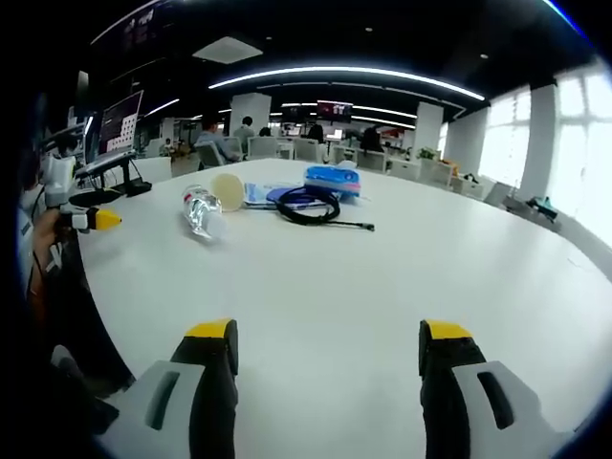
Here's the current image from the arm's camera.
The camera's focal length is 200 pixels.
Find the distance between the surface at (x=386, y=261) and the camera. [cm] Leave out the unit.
26.9

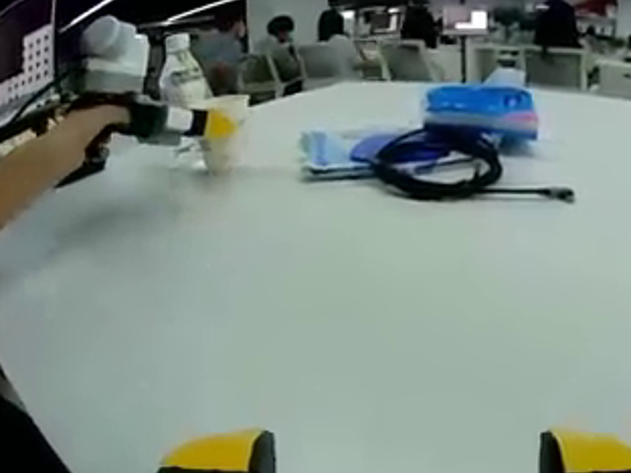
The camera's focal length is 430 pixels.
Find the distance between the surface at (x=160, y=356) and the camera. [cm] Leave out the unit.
21.5

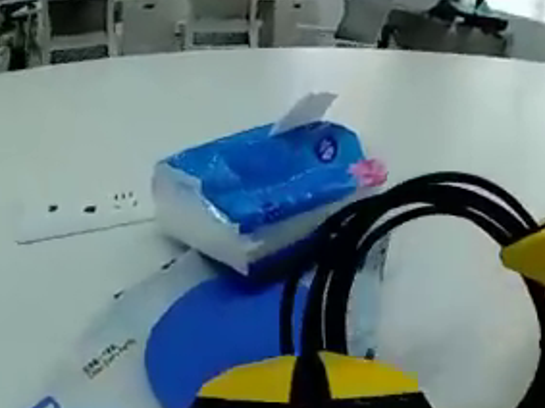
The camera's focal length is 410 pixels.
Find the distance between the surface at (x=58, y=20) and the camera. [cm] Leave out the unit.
202.9

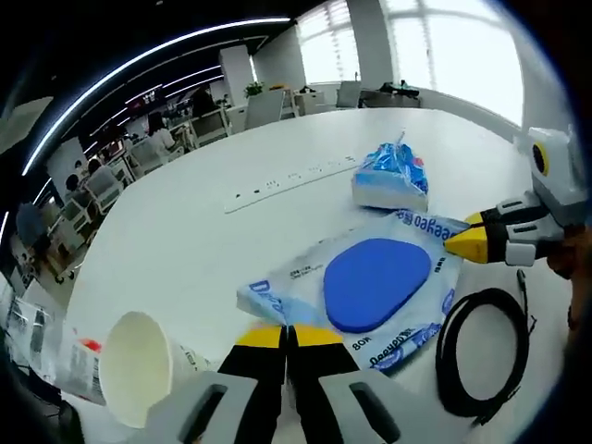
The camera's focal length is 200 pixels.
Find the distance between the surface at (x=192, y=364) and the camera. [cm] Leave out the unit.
8.4

